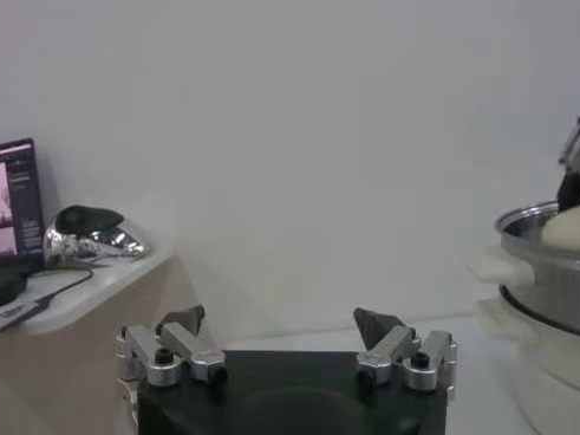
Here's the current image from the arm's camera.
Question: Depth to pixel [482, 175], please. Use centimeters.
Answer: 68.6

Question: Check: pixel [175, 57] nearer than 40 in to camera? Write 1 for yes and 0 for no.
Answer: 1

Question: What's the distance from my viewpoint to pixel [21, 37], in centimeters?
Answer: 73.0

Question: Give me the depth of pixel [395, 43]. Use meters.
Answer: 0.672

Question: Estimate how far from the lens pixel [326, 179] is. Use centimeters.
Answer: 71.3

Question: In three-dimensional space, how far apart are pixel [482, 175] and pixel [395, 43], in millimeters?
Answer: 271

